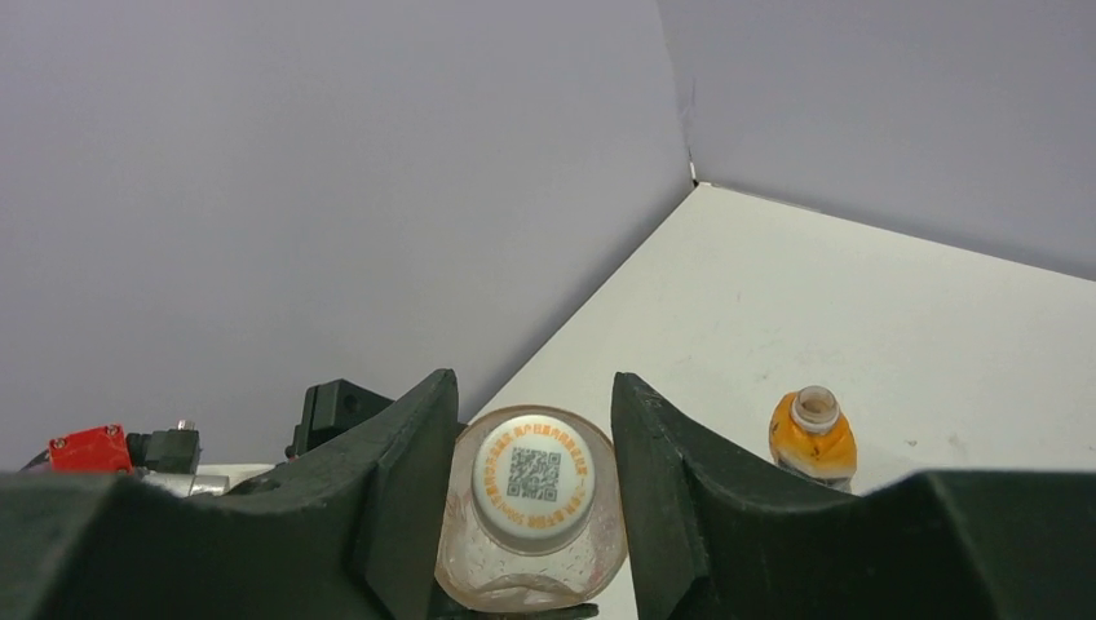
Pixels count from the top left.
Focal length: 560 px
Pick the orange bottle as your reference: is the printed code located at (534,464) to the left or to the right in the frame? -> left
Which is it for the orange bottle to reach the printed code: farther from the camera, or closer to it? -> closer
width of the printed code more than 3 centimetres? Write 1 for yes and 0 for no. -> 0
